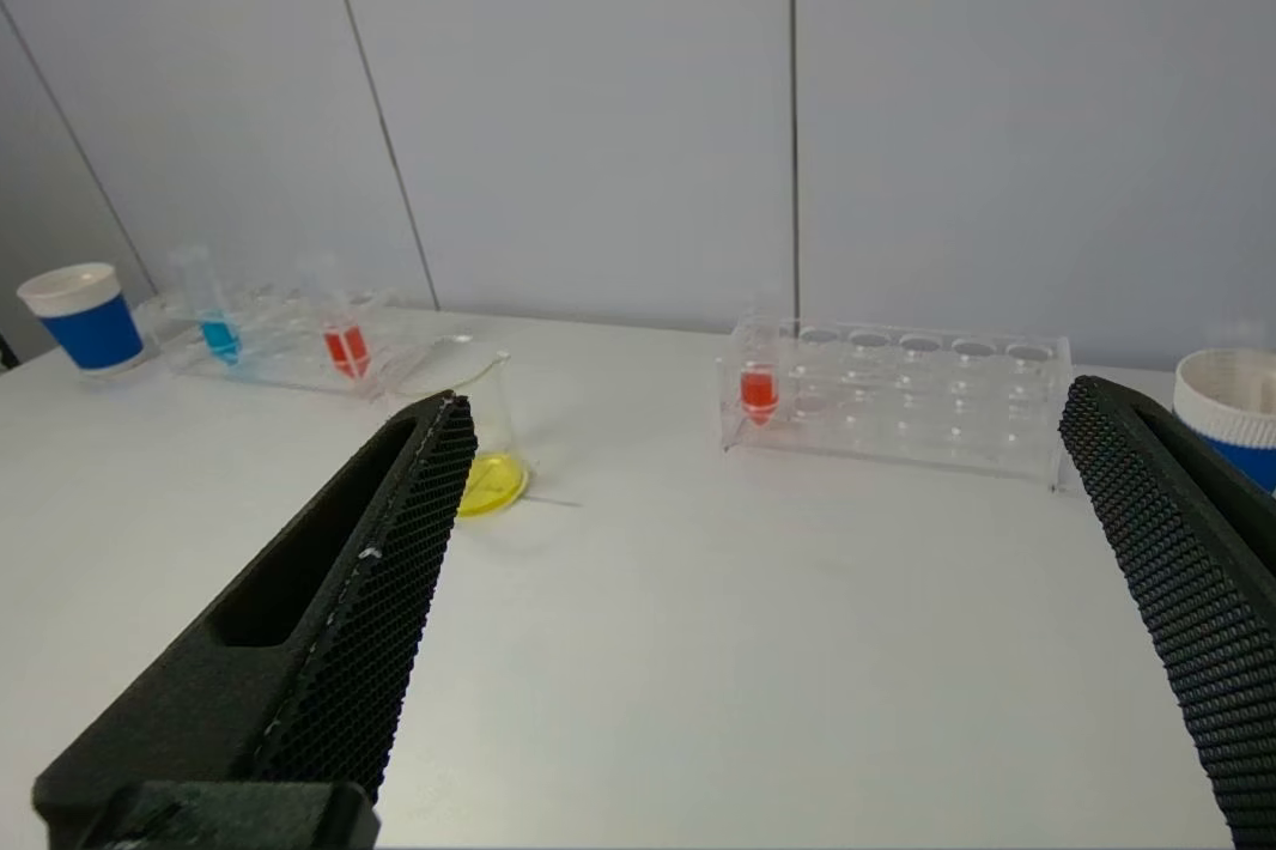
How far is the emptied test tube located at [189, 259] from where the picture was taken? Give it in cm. About 68.2 cm from the camera.
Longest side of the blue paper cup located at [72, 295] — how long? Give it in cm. Roughly 10.9 cm at its longest.
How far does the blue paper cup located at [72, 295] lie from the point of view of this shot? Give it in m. Somewhere near 0.724 m.
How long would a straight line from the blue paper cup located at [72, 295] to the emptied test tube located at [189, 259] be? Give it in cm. My estimate is 14.6 cm.
